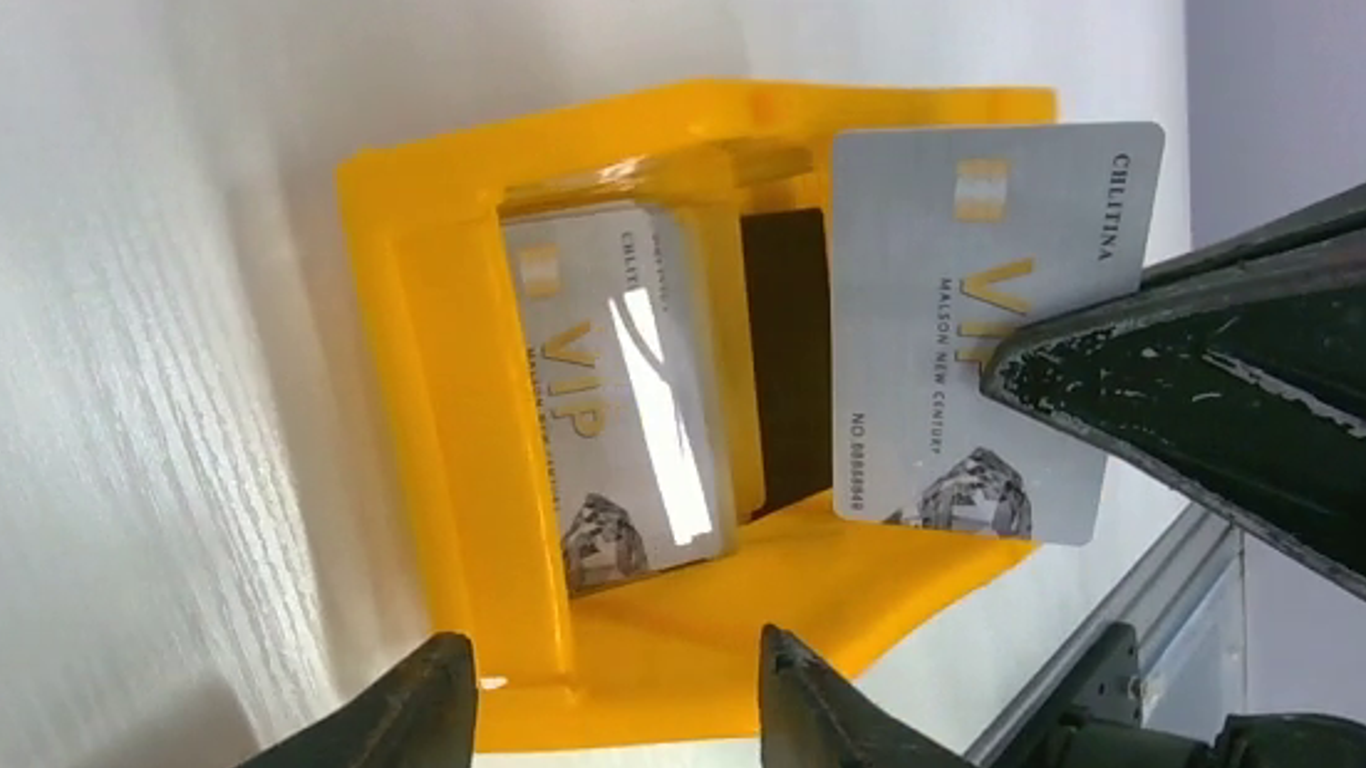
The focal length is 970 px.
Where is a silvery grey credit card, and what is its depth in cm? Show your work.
Pixel: (973, 234)
Opposite edges: (988, 534), (998, 128)
Size in the image = sqrt((998 - 988)^2 + (534 - 128)^2) = 406 px
Real size: about 7.9 cm
Depth = focal length * real size / size in the image = 970 * 7.9 / 406 = 18.9 cm
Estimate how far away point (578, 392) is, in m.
0.22
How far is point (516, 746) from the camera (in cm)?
19.8
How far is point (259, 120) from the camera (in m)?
0.19
